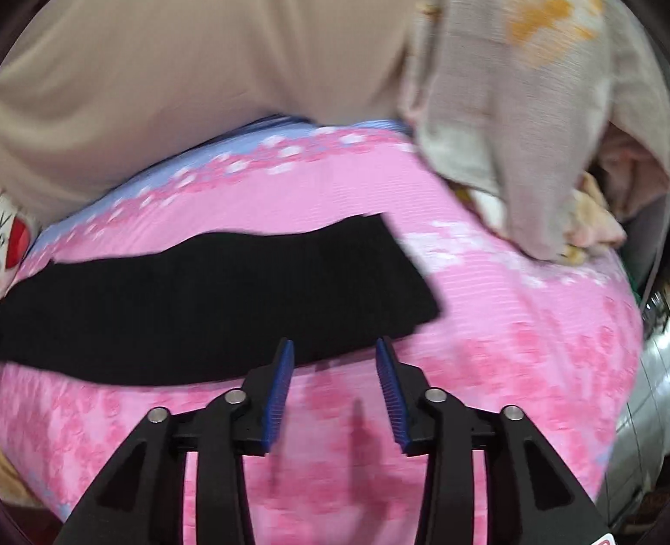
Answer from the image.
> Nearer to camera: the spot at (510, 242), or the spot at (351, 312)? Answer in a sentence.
Pretty sure it's the spot at (351, 312).
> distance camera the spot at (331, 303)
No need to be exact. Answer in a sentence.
Its depth is about 8 inches.
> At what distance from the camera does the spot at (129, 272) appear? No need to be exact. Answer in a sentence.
It's roughly 11 inches from the lens.
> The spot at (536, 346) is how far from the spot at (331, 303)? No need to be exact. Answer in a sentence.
It's about 7 inches.
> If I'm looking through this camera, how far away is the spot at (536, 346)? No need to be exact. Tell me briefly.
Somewhere near 6 inches.
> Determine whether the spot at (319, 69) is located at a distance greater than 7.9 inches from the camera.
Yes
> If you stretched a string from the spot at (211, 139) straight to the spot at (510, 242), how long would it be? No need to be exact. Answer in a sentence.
It comes to 23 inches.
